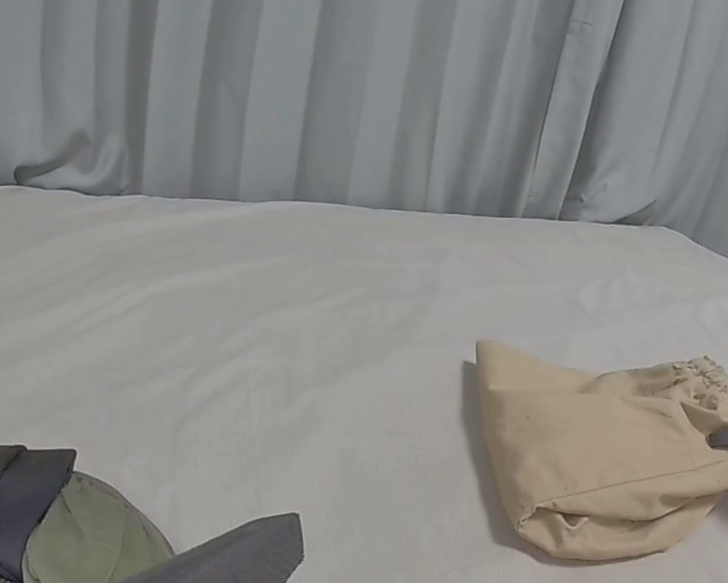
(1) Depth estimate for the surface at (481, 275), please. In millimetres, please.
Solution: 806
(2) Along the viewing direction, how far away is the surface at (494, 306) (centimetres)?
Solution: 68.4
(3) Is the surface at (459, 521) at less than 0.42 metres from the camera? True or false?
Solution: True
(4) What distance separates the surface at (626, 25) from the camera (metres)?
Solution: 1.111
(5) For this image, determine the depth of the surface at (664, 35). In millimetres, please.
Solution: 1112
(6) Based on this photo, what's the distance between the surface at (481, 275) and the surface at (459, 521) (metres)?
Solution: 0.537
